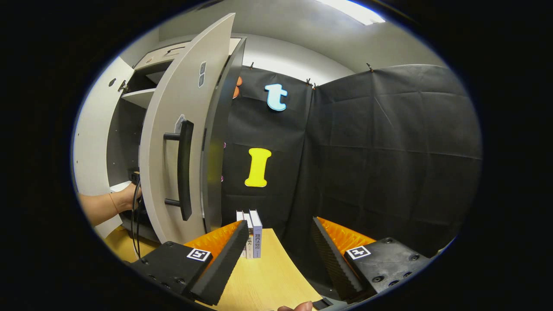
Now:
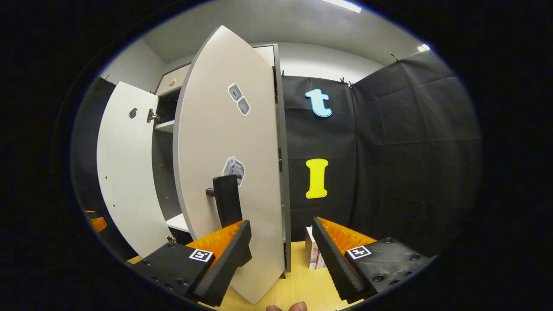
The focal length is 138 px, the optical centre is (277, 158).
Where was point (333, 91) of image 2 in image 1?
[294, 89]
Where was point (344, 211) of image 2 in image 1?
[284, 205]
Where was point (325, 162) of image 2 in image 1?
[269, 153]
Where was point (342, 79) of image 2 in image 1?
[308, 80]
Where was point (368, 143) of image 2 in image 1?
[315, 141]
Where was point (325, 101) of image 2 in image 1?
[282, 96]
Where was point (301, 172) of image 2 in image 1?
[243, 159]
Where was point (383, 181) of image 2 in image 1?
[324, 179]
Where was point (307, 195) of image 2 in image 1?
[246, 182]
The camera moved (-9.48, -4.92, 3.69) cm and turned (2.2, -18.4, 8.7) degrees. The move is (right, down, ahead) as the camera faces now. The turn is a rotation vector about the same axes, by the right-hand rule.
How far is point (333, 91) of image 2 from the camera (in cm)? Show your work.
In image 1: (294, 89)
Lens distortion: too large to triangulate
Estimated depth ≈ 101.6 cm
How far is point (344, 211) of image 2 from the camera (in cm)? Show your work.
In image 1: (284, 205)
Lens distortion: too large to triangulate
Estimated depth ≈ 99.3 cm
